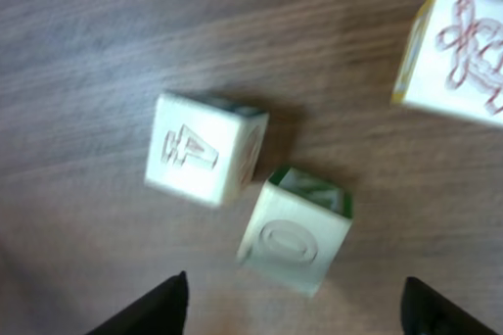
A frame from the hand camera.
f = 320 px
With a gradient filter shading the lower part of the frame, which of the pale cube at <480, 42> or the blue-faced cube at <209, 128> receives heavier shading? Answer: The blue-faced cube
Would nudging the camera leftward bring the pale cube at <480, 42> closer to the middle of the view? Answer: No
Of the blue-faced cube at <209, 128> and the pale cube at <480, 42>, how many sit further right in the photo than the pale cube at <480, 42>: none or one? Answer: None
